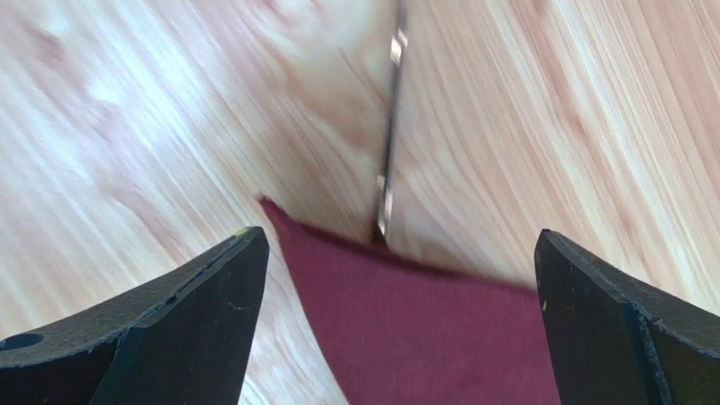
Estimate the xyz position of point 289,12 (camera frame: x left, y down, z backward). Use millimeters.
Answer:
(26, -71, -203)

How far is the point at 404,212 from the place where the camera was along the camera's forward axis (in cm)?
22.5

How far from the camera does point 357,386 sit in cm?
23.6

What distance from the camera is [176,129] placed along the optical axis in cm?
20.5

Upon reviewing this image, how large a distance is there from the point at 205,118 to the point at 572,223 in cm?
16.2

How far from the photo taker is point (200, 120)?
0.674 ft

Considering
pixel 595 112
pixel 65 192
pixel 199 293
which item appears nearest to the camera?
pixel 199 293

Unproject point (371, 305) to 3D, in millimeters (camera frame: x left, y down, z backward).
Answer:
(-5, 43, -230)

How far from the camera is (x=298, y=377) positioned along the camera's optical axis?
233 mm

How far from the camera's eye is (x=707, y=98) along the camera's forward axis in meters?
0.24

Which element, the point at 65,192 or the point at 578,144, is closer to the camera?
the point at 65,192

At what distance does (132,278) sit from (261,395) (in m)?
0.07

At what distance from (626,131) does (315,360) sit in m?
0.17

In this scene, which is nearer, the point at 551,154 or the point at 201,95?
the point at 201,95

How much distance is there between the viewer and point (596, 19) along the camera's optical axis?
8.72 inches

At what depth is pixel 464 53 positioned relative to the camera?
0.708 feet

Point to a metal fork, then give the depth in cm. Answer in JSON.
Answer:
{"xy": [394, 59], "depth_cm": 21.2}

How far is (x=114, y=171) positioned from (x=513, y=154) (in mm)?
157
